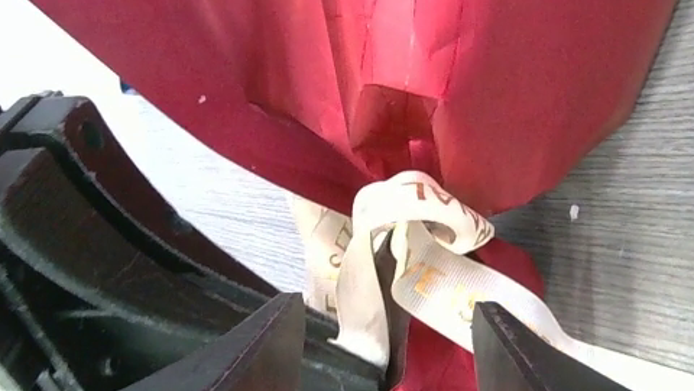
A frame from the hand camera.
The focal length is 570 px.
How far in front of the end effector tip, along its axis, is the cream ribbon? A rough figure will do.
about 3 centimeters
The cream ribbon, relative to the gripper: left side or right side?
right
